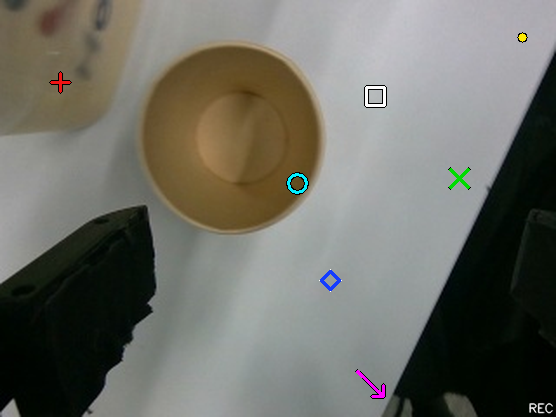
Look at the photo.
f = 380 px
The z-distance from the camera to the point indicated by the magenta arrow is 27 centimetres.
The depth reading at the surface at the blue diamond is 25 centimetres.
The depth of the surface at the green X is 24 centimetres.
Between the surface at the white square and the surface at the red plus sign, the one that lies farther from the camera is the surface at the white square.
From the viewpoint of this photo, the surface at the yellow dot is 22 centimetres away.
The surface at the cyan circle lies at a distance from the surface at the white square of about 10 centimetres.
